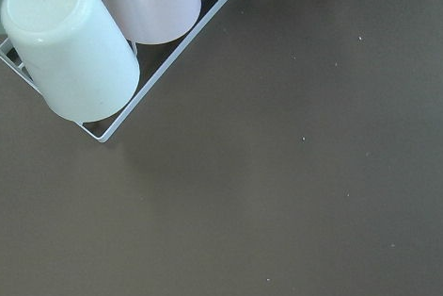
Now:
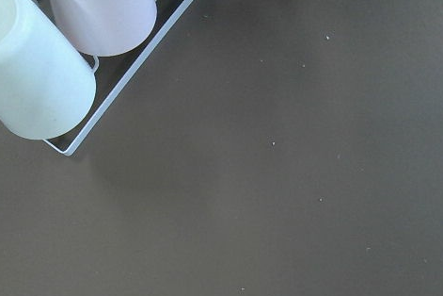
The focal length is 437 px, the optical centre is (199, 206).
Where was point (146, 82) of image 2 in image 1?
[181, 74]
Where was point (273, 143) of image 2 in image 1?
[303, 139]
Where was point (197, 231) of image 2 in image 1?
[225, 221]
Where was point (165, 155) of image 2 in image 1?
[196, 145]
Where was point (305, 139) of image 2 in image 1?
[334, 136]
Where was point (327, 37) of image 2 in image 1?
[360, 38]
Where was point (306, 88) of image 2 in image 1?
[337, 86]
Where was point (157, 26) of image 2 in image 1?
[198, 19]
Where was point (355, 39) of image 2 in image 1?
[386, 40]
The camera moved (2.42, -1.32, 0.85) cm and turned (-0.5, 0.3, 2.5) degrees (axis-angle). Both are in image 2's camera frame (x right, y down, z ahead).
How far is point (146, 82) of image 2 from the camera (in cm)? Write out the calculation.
Same point in image 1: (181, 74)
Lens distortion: small
Corrected for the turn = (181, 74) rotated by (0.5, -0.3, -2.5) degrees = (173, 71)
Parallax in x = 173 - 146 = 27 px
Pixels from centre = 173 - 199 = -26 px
Depth = (focal length · move right - pixels from centre · move ahead) / parallax = (437 · 2.42 - (-26) · 0.85) / 27 = (1057.54 - (-22.1)) / 27 = 1079.64 / 27 = 40.0 cm
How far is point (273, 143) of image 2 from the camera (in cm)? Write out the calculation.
Same point in image 1: (303, 139)
Lens distortion: small
Corrected for the turn = (303, 139) rotated by (0.5, -0.3, -2.5) degrees = (298, 131)
Parallax in x = 298 - 273 = 25 px
Pixels from centre = 298 - 199 = 99 px
Depth = (focal length · move right - pixels from centre · move ahead) / parallax = (437 · 2.42 - 99 · 0.85) / 25 = (1057.54 - 84.15) / 25 = 973.39 / 25 = 38.9 cm
